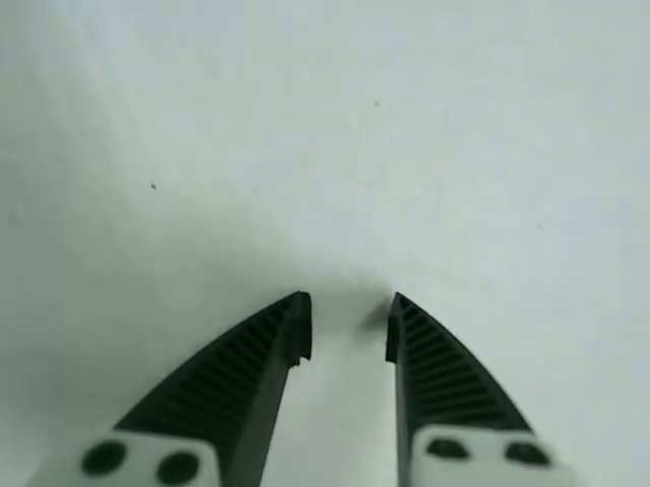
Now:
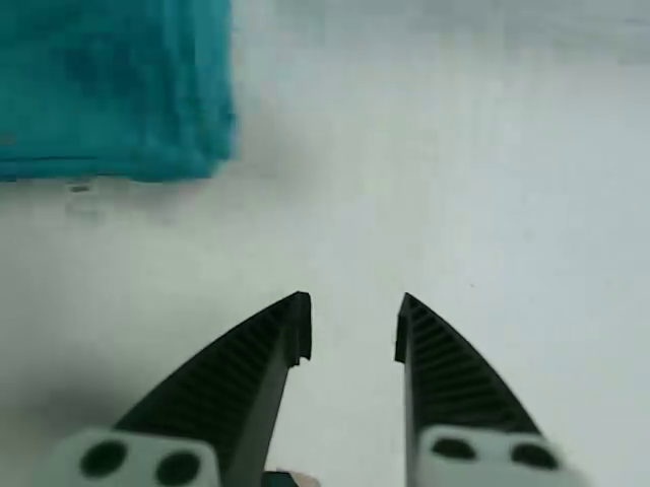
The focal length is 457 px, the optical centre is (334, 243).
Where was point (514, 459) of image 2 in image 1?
on the gripper
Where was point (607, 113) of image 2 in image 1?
out of view
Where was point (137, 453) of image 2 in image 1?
on the gripper
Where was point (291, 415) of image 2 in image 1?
out of view
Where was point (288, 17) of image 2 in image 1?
out of view
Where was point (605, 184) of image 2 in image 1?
out of view
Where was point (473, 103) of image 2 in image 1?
out of view
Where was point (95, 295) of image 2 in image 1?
out of view
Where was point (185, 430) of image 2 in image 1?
on the gripper
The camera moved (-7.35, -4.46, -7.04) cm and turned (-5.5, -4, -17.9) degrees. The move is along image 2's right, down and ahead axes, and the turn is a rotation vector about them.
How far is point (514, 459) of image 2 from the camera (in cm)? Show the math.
In image 1: it moves with the camera, so can't triangulate
Depth ≈ 7.4 cm
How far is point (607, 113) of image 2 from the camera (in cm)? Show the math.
In image 1: out of view, so can't triangulate
Depth ≈ 16.0 cm
